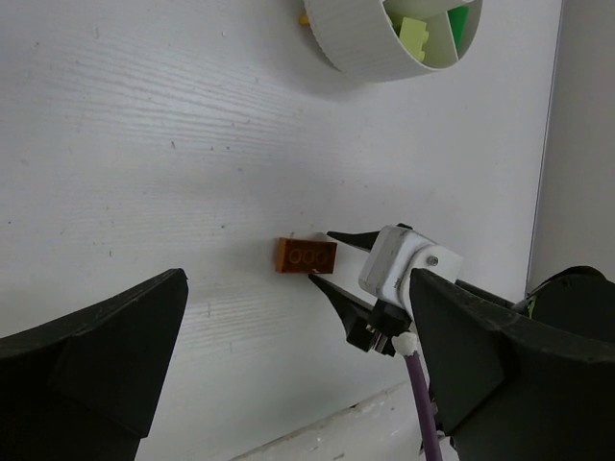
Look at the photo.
Tell me how far into the scene the dish @ (356,38) sits, measured from the camera. (Unit: millimetres)
=> The camera is separated from the dish @ (356,38) by 289 mm.
Taking depth into account, what's the distance between pixel (226,175) and the dish @ (356,38)? (Unit: millimetres)
=> Taking depth into account, pixel (226,175) and the dish @ (356,38) are 147 mm apart.
Please tell me the depth of pixel (226,175) as seen from the camera. (Unit: millimetres)
=> The distance between the lens and pixel (226,175) is 302 mm.
Pixel (565,351) further away than pixel (285,145)? Reply YES or NO.
=> NO
What is the distance between the camera and pixel (209,259)? (Unit: millimetres)
=> The distance between the camera and pixel (209,259) comes out to 303 mm.
